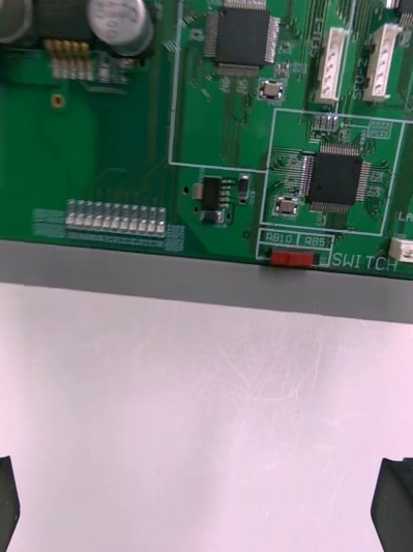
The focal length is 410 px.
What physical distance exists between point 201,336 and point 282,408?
7.0cm

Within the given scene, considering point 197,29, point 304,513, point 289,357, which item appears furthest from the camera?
point 304,513

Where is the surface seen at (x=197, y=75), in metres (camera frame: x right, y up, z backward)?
(-0.002, 0.040, -0.081)

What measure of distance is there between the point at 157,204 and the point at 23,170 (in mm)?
30

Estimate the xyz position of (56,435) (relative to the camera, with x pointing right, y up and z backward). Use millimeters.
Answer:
(-102, -108, -273)

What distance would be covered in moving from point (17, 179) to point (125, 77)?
3.2 centimetres

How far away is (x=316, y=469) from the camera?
0.270 metres

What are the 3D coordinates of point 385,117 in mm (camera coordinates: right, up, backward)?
(36, 32, -82)

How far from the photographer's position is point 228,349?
0.828ft

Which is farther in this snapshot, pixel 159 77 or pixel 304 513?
pixel 304 513

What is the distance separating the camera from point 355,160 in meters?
0.083

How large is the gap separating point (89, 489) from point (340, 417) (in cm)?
17.8

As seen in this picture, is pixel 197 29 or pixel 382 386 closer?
pixel 197 29

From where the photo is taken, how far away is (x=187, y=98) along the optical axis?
82mm

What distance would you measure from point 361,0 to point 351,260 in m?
0.051

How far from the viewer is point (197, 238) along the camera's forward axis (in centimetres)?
9.0

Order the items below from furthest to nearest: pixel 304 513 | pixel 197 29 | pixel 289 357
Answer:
pixel 304 513 → pixel 289 357 → pixel 197 29

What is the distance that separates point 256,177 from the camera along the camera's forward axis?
86mm

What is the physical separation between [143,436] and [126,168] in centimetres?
22.6

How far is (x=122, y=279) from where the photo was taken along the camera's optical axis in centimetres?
9.4

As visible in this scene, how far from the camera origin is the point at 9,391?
0.266 m

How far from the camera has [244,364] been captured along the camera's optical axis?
254 mm

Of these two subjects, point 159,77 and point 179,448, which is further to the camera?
point 179,448
